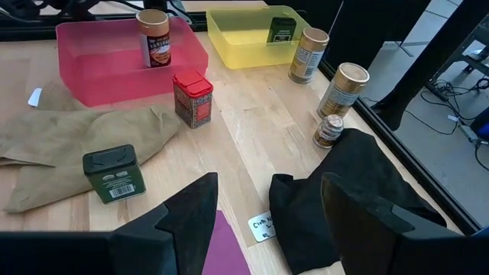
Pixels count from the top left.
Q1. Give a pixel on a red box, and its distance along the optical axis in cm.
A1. x=193, y=97, 39.4 cm

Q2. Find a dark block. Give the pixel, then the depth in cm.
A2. x=114, y=175, 30.4 cm

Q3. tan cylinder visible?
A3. Yes

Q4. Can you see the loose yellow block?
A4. No

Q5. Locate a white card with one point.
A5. x=263, y=228

